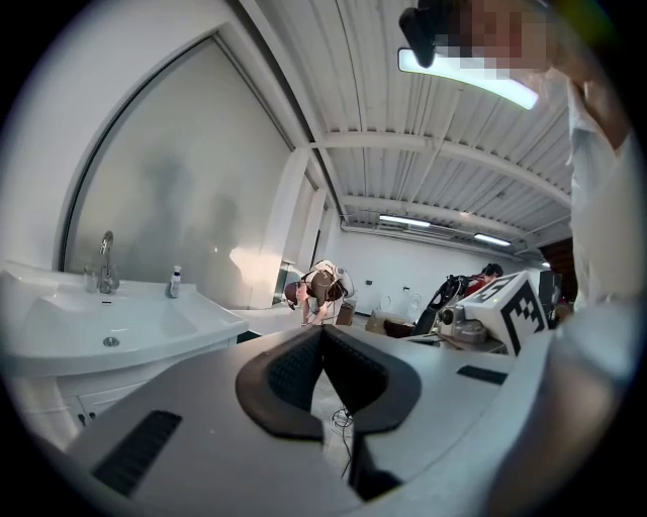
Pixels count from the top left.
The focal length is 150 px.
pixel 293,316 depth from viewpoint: 159.9cm
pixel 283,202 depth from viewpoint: 153.5cm
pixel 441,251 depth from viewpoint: 350.1cm
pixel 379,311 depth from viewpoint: 197.1cm
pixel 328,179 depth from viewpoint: 239.7cm
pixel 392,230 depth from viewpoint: 366.9cm
